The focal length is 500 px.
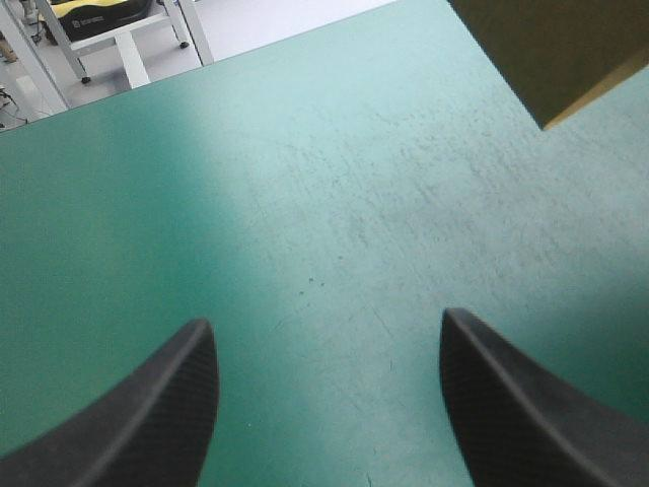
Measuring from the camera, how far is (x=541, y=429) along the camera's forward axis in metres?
0.070

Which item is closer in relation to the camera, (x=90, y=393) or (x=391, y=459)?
(x=391, y=459)

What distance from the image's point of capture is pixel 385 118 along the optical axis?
20.96 inches

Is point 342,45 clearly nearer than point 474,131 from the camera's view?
No

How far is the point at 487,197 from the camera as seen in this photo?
42.3 cm

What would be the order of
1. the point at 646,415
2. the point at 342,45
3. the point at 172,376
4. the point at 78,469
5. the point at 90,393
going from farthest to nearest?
the point at 342,45 → the point at 90,393 → the point at 646,415 → the point at 172,376 → the point at 78,469

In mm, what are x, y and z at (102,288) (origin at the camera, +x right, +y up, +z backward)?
(-179, -58, -416)

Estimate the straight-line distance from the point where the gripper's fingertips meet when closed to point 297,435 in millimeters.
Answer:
208

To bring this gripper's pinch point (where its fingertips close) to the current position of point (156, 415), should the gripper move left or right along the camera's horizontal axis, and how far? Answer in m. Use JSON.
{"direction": "left", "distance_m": 0.028}

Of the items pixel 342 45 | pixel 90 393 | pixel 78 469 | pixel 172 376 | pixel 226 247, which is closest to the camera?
pixel 78 469

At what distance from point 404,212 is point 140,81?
186.5 cm

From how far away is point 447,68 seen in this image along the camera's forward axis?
1.915 ft

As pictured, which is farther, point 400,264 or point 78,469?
point 400,264

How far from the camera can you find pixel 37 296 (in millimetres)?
421

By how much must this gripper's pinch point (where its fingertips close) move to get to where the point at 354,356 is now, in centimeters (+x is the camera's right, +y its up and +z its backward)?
(2.1, -6.0, -21.4)

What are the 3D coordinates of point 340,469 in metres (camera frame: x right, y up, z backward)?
(0.011, -0.142, -0.285)

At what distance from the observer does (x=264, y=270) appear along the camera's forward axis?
1.322ft

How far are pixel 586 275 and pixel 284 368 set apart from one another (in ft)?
0.719

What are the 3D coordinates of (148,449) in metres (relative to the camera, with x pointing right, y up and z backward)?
(-0.027, -0.036, -0.079)

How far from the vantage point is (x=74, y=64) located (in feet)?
7.871

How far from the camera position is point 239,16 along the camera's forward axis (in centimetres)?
284.1

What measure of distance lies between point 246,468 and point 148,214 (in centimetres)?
26.5

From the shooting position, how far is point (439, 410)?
0.986 ft

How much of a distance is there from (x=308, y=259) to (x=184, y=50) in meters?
2.328

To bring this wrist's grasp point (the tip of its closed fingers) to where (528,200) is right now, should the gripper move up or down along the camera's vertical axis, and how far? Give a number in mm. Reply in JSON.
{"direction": "up", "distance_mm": 46}

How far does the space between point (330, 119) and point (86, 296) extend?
11.71 inches

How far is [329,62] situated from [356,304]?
38.4 centimetres
